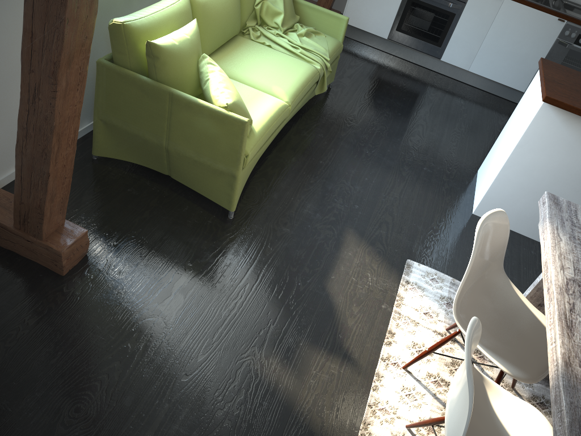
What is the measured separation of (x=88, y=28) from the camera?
162 centimetres

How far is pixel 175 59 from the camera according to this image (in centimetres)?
250

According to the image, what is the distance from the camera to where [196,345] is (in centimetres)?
214

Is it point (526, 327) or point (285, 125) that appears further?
point (285, 125)

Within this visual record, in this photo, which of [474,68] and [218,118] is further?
[474,68]

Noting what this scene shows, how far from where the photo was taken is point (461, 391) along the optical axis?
148 cm

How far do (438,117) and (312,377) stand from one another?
303 centimetres

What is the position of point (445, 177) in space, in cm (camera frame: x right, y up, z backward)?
(114, 30, -370)

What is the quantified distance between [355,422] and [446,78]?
412cm

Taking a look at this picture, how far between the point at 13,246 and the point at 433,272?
2136mm

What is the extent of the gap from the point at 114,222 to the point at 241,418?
1.20 meters

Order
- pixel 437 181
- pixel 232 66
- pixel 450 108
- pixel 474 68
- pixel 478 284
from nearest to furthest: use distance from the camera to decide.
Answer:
pixel 478 284 → pixel 232 66 → pixel 437 181 → pixel 450 108 → pixel 474 68

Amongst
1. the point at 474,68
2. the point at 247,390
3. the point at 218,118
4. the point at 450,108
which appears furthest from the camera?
the point at 474,68

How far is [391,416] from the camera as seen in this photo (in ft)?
6.92

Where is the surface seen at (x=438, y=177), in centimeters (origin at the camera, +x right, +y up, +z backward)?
(108, 29, -367)

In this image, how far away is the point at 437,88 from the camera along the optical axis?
4960 millimetres

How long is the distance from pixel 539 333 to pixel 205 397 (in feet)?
4.59

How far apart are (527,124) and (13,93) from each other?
9.20ft

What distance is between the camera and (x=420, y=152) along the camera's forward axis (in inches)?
153

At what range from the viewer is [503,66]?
4973 mm

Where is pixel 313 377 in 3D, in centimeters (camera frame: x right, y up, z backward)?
(10, -69, -216)

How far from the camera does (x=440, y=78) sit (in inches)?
204

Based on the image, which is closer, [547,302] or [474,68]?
[547,302]
